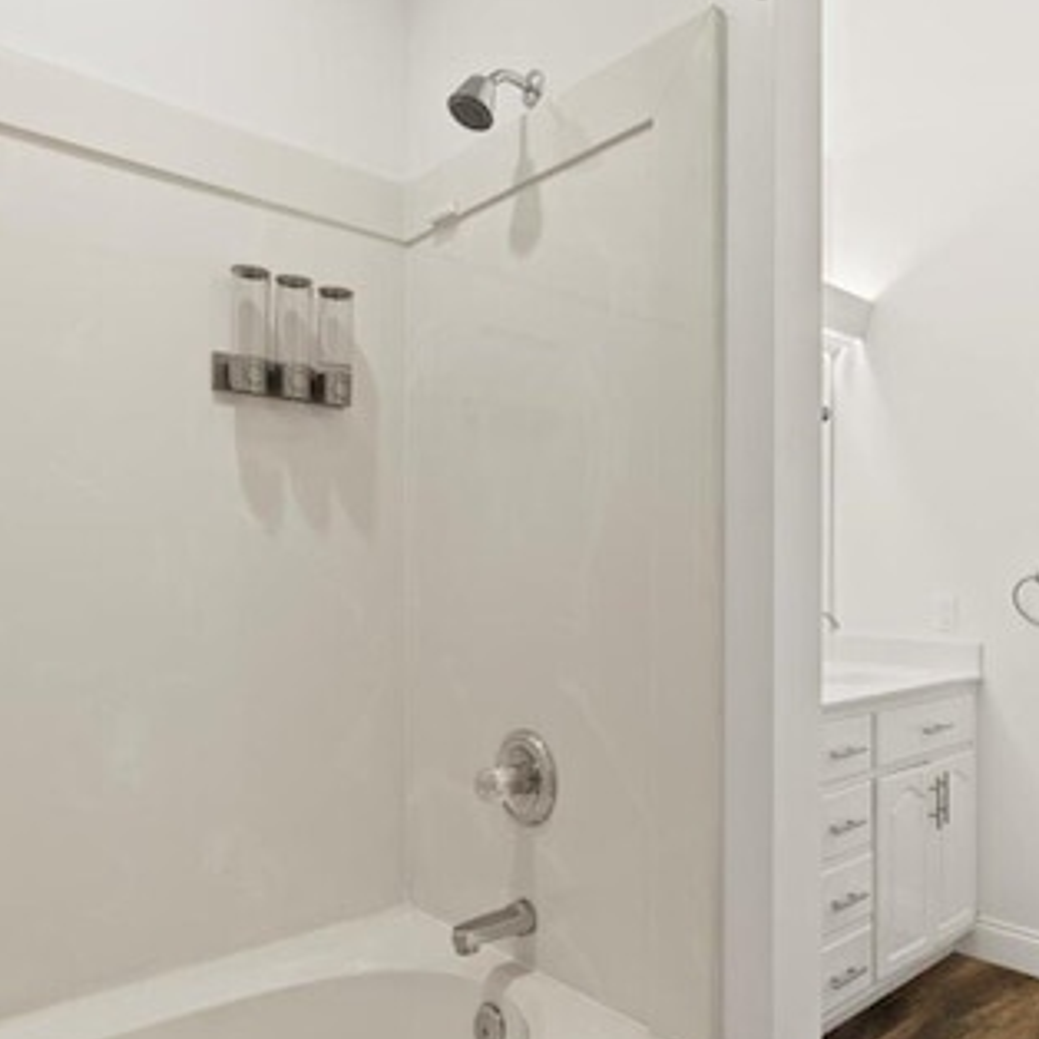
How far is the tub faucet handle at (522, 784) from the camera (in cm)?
153.2
